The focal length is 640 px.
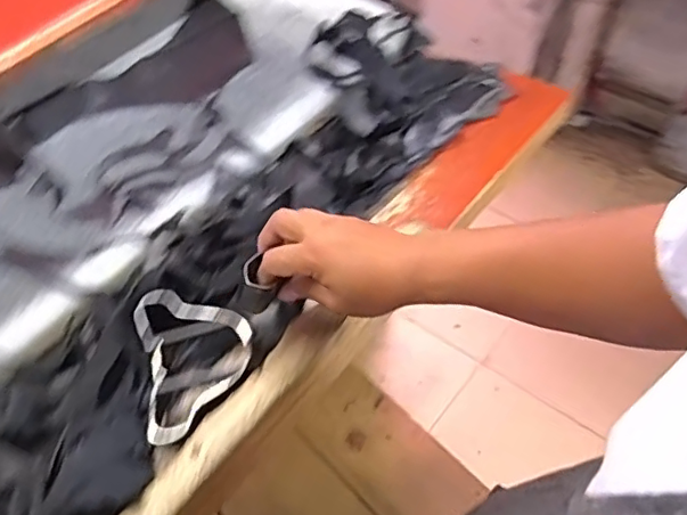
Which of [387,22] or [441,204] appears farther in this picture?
[387,22]

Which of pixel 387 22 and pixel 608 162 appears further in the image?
pixel 608 162

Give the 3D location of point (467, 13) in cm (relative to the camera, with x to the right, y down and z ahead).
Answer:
(42.2, -83.5, 223.4)

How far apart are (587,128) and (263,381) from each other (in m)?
2.099

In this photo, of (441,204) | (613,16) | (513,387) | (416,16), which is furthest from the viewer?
(416,16)

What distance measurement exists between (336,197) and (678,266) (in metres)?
0.370

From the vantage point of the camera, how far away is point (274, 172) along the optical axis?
0.714 meters

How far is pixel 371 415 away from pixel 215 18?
962 millimetres

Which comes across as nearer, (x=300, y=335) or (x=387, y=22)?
(x=300, y=335)

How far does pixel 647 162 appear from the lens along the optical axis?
2201 mm

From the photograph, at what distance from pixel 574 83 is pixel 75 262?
2110mm

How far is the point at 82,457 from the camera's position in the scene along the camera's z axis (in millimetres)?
480

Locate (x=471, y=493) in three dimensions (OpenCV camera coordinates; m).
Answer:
(0.265, 0.494, 1.367)

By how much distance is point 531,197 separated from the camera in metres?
2.144

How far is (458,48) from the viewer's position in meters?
2.377

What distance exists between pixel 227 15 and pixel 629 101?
71.06 inches

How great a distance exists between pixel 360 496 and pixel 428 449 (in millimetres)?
182

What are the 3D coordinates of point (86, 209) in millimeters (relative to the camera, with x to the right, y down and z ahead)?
(-270, -51, 662)

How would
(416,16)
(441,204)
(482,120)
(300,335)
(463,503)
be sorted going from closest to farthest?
(300,335) < (441,204) < (482,120) < (463,503) < (416,16)

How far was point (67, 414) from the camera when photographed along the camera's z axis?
513 mm

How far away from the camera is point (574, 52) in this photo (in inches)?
88.23

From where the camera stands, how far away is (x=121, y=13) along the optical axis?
2.637ft

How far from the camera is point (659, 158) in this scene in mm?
2143
